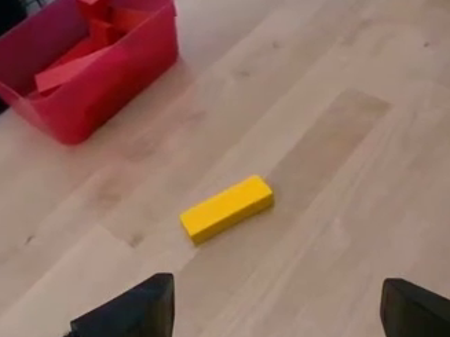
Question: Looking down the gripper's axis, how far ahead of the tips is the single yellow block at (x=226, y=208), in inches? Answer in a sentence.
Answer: Moving straight along its axis, the tool tip reaches the level of the single yellow block at (x=226, y=208) after 9.6 inches.

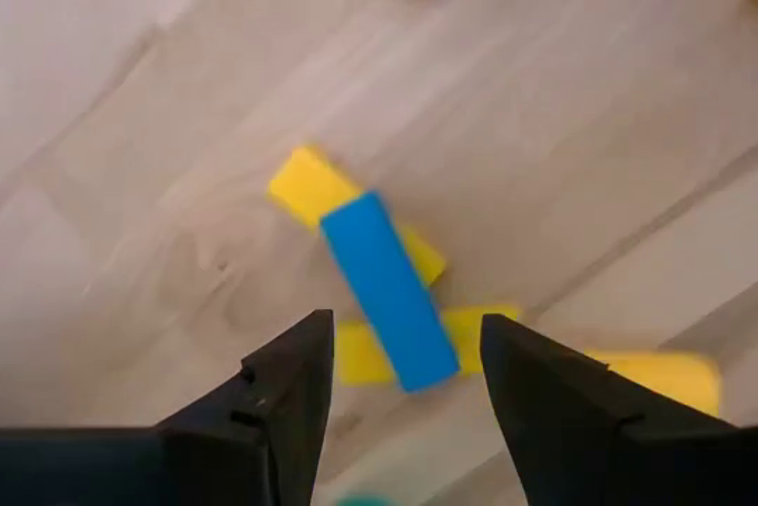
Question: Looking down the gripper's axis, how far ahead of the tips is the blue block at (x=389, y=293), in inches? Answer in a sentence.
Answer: Moving straight along its axis, the tool tip reaches the level of the blue block at (x=389, y=293) after 2.7 inches.

